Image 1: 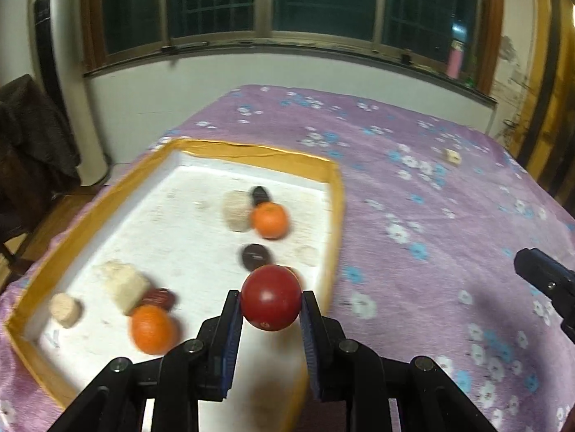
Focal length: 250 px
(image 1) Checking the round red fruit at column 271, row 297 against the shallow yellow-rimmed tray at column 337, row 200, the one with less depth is the round red fruit.
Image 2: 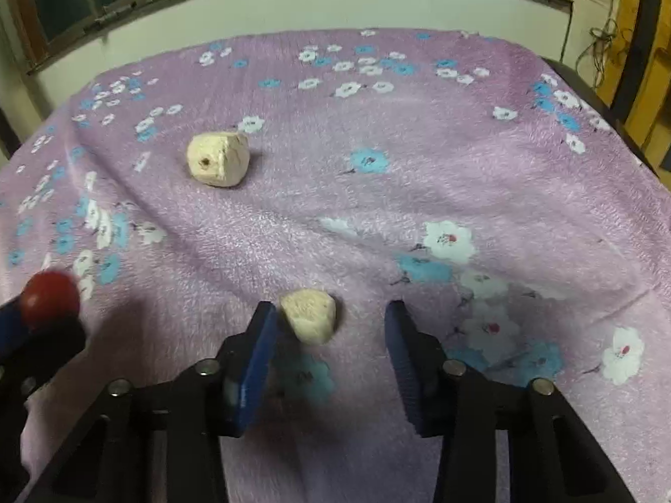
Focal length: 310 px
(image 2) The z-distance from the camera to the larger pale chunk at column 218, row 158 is 15.4 cm.
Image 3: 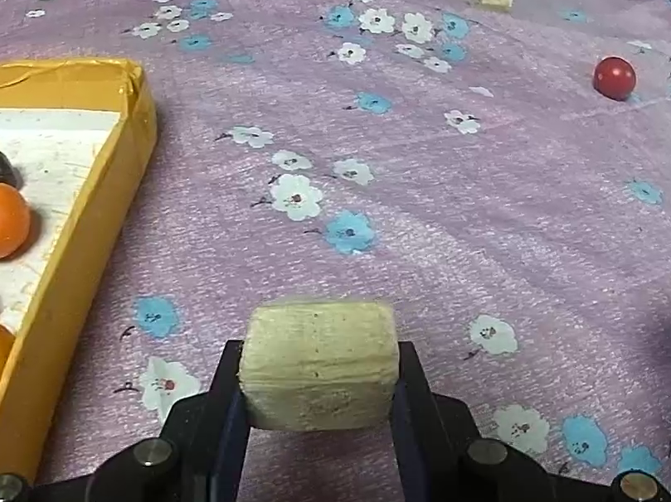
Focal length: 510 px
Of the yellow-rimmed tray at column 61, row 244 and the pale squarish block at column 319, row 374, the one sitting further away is the yellow-rimmed tray.
